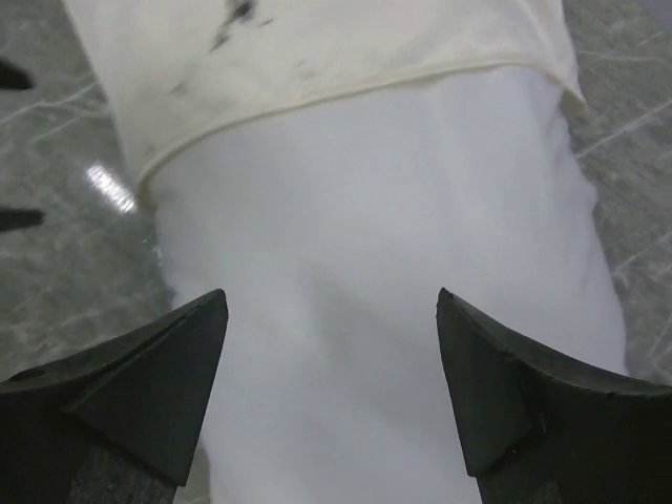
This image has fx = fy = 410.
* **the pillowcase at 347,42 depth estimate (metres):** 0.20
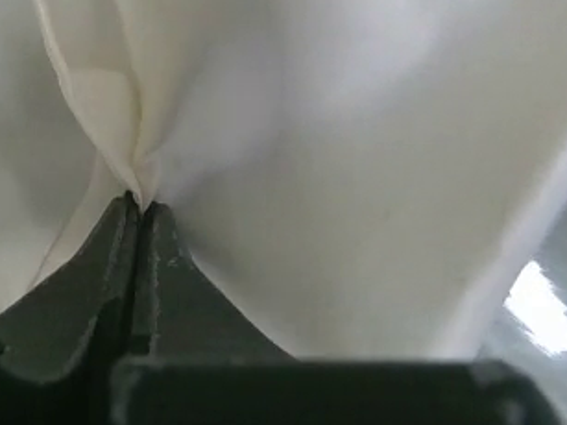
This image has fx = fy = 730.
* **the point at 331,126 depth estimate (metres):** 0.14
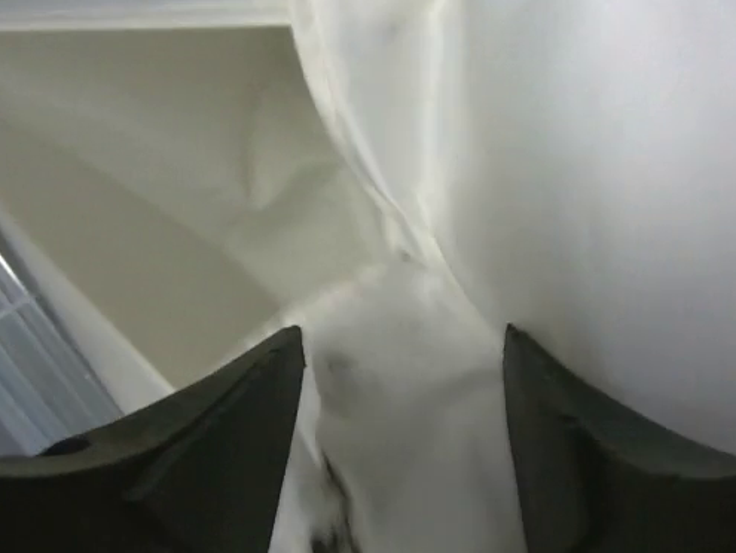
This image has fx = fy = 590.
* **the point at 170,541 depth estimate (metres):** 0.08
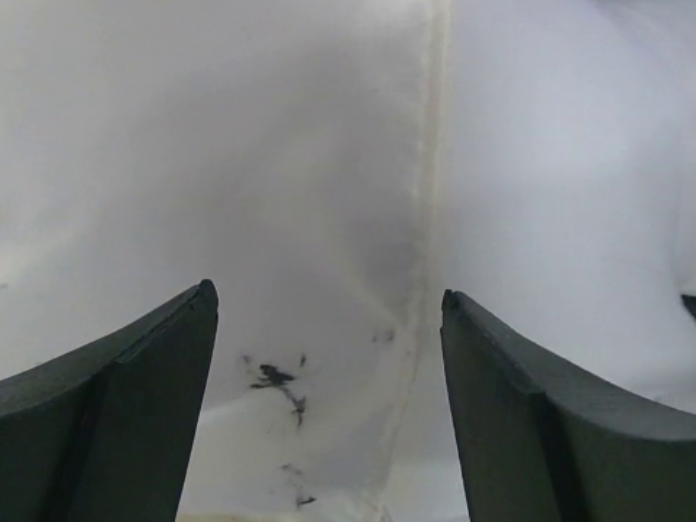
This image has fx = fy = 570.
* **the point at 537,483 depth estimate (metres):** 0.08
